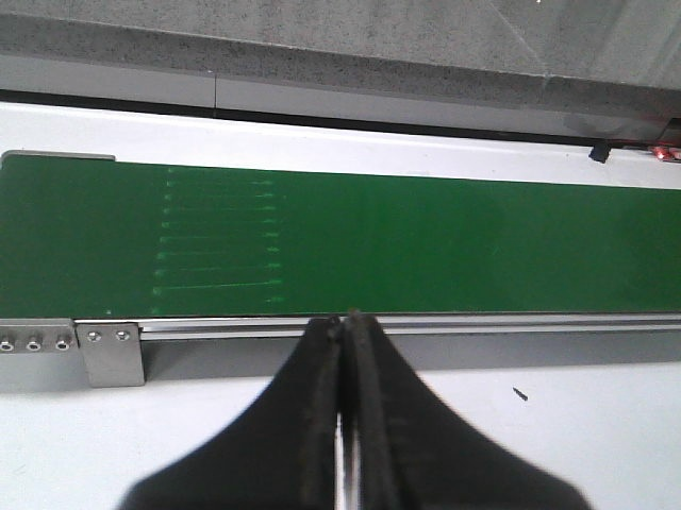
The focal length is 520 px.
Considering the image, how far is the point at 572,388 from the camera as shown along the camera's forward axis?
41.5 centimetres

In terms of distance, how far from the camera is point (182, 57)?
52.8 centimetres

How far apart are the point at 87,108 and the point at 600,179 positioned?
60.1cm

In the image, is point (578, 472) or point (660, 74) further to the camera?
point (660, 74)

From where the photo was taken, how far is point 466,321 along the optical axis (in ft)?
1.176

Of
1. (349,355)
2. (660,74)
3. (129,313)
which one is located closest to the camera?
(349,355)

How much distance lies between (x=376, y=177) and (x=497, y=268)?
0.127 metres

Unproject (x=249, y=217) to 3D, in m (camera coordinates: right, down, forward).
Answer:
(-0.068, -0.011, 0.388)

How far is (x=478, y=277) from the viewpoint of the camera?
0.383 metres

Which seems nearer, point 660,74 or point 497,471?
point 497,471

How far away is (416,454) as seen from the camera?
0.218ft

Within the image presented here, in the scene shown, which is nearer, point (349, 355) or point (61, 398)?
point (349, 355)

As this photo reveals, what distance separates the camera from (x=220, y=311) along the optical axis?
322mm

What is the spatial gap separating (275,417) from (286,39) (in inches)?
20.40

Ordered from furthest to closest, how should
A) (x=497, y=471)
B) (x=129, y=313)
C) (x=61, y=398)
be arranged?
(x=61, y=398), (x=129, y=313), (x=497, y=471)

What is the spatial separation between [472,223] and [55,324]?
30.5 cm

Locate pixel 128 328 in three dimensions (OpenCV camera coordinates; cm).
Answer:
(-12.5, 5.7, 30.8)

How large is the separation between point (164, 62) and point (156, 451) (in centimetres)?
37.6

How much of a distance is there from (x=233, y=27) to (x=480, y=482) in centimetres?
54.8

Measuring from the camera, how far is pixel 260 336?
1.100ft

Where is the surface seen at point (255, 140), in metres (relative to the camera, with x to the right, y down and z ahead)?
(-0.094, -0.100, 0.574)

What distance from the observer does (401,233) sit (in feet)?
1.326

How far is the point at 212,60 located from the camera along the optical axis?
53.4cm
